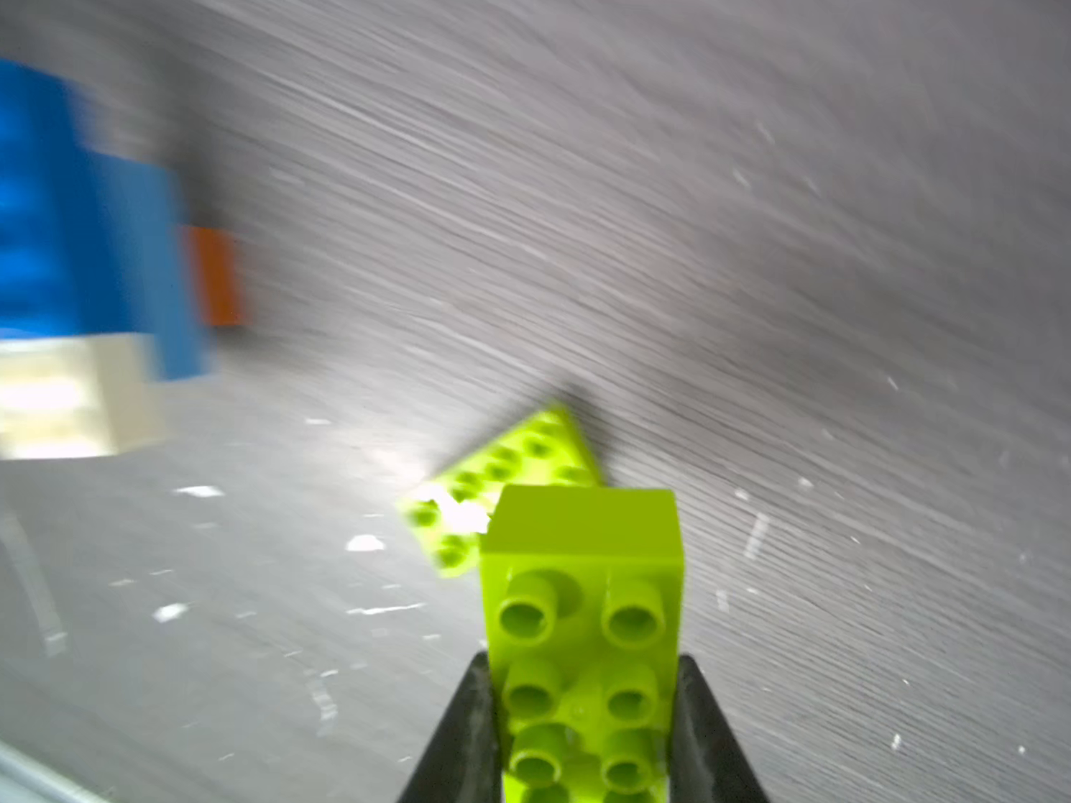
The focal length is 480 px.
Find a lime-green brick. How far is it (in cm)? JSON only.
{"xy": [579, 551], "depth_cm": 7.0}
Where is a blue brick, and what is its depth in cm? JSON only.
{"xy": [67, 263], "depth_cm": 12.9}
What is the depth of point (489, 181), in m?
0.164
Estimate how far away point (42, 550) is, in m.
0.222
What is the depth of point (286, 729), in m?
0.221
